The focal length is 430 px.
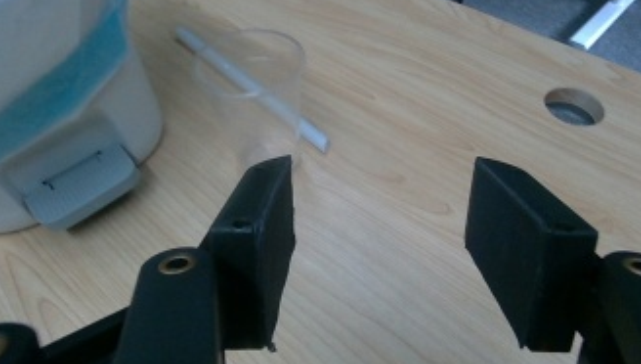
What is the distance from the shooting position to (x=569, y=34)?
142.4 centimetres

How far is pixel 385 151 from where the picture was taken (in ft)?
1.097

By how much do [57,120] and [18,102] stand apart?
0.026 m

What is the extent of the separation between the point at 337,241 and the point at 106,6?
0.661 ft

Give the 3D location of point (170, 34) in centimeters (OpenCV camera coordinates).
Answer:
(-15.8, -15.7, 45.3)

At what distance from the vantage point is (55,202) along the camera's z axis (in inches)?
11.10

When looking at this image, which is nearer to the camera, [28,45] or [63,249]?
[28,45]

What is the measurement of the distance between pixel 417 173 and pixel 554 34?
1.429 meters

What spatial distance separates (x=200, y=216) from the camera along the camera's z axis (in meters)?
0.304

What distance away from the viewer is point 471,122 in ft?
1.152

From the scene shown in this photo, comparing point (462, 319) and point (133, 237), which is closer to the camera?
point (462, 319)

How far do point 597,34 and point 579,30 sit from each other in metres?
0.075

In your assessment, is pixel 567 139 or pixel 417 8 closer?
pixel 567 139

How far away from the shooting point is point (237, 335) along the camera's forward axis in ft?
0.256

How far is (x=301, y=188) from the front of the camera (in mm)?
316

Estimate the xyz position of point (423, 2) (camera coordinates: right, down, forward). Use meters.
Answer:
(0.117, -0.204, 0.474)

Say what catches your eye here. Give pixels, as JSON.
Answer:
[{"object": "clear cup", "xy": [251, 85]}]

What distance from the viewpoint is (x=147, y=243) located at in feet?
0.959
